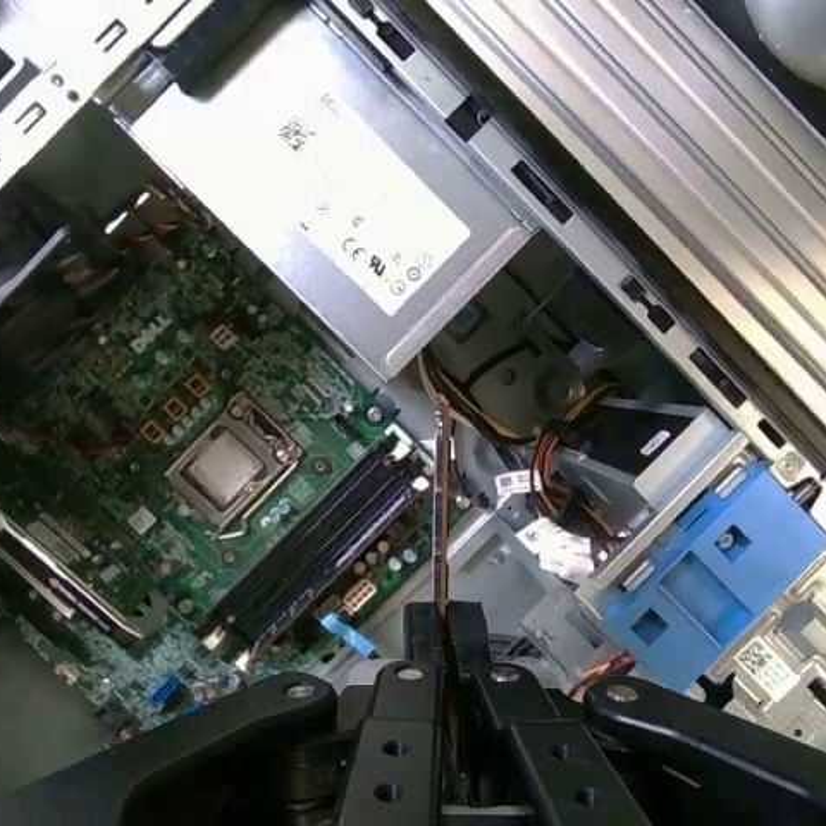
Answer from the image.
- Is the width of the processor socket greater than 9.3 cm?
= No
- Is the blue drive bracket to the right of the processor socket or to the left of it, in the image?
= right
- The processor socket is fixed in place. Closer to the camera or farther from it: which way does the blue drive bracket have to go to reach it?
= farther
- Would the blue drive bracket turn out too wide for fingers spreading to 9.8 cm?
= No
